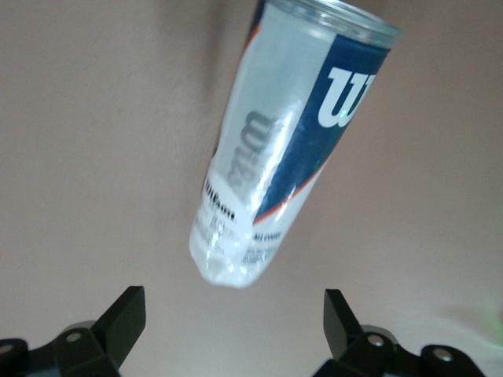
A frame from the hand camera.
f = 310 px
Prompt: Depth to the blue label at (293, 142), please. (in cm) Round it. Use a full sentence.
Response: In camera coordinates, the blue label at (293, 142) has a depth of 16 centimeters.

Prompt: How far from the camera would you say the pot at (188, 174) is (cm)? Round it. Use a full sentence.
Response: The camera can't see the pot from here.

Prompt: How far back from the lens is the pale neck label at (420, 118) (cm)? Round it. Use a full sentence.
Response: This image doesn't seem to have a pale neck label in it.

